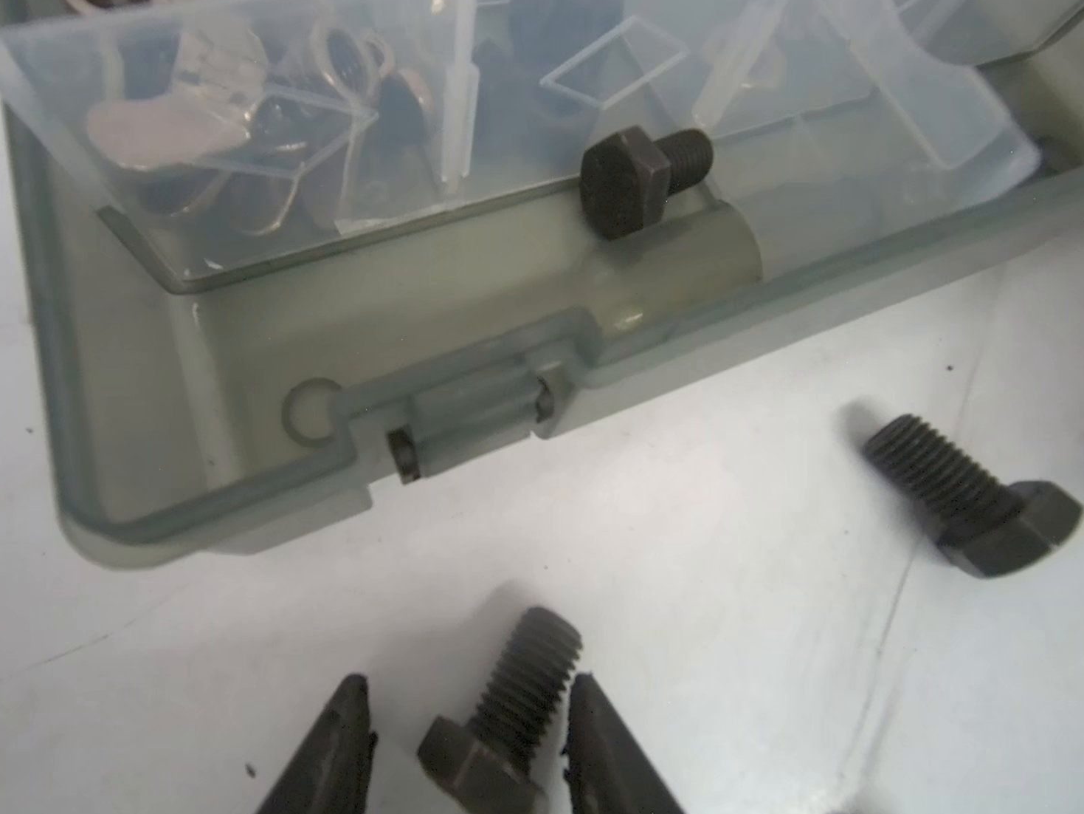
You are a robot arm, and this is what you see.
A horizontal line sweeps up the photo from the bottom edge. Which of the short black hex-head screw at [637, 168] or the threaded shank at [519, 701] does it touch first?
the threaded shank

Which is safer from a crop that removes the top part of the photo, the short black hex-head screw at [637, 168] or the threaded shank?
the threaded shank

